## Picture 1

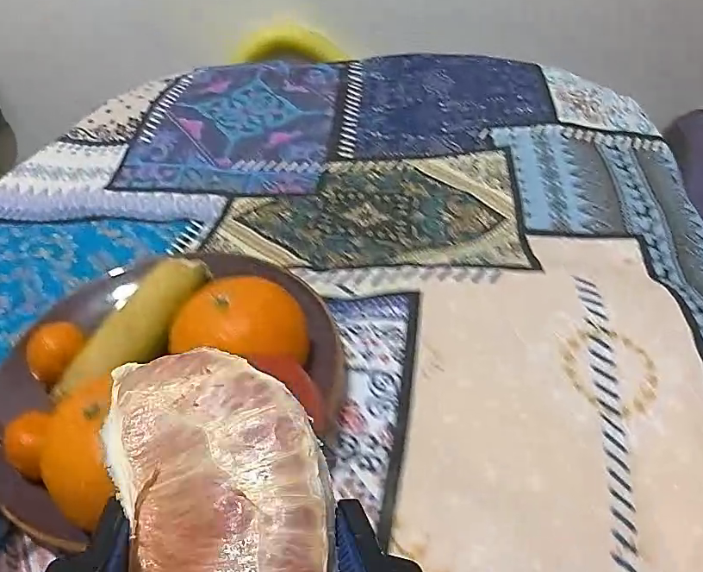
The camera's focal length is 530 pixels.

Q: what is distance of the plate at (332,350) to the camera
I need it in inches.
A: 9.8 in
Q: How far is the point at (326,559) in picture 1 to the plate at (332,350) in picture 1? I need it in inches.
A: 6.2 in
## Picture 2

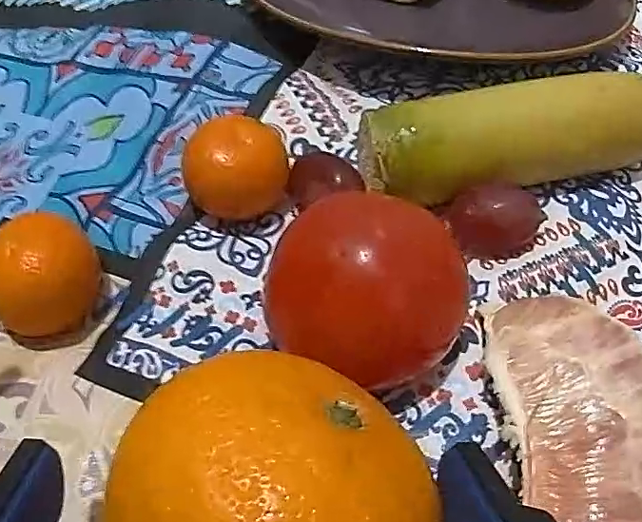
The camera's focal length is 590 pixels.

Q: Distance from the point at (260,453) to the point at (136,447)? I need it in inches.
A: 1.0 in
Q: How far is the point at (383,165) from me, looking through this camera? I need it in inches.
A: 6.6 in
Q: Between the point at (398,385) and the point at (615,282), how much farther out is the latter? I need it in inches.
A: 1.3 in
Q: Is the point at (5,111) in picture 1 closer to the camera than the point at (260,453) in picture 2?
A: no
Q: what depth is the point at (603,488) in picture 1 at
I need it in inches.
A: 8.0 in
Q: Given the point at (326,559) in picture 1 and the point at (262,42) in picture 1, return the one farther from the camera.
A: the point at (262,42) in picture 1
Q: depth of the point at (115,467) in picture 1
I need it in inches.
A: 4.0 in
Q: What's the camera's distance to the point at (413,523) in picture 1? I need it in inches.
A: 7.9 in
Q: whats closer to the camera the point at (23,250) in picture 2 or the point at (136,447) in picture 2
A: the point at (136,447) in picture 2
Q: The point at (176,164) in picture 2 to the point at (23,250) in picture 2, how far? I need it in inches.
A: 2.7 in
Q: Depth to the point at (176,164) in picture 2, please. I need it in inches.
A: 8.0 in
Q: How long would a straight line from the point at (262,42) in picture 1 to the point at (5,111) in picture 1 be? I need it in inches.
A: 32.9 in
